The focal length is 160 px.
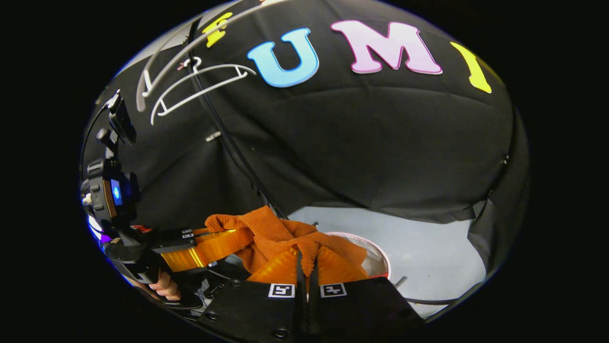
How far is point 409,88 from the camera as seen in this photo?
35.7 cm

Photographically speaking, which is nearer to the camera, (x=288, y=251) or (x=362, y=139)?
(x=288, y=251)

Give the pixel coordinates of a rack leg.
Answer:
(238, 152)

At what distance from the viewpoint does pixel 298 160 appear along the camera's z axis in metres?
0.924

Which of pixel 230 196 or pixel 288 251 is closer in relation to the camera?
pixel 288 251

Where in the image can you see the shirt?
(271,233)

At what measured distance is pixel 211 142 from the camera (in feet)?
2.761

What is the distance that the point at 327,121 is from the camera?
61.1 centimetres

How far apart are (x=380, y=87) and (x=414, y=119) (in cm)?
18.9

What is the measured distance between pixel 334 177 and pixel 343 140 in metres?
0.280

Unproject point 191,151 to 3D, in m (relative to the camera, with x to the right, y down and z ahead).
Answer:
(-0.712, -0.172, 0.738)

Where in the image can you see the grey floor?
(428, 253)

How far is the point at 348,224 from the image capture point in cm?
116.4

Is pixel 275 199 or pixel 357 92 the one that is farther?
pixel 275 199

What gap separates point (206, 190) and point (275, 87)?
0.825 m

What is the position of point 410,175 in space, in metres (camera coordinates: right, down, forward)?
(0.523, -0.003, 0.630)

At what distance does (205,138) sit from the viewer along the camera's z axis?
80.3 centimetres

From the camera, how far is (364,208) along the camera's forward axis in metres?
1.194

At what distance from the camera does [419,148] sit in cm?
51.1

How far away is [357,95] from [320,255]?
57.8cm
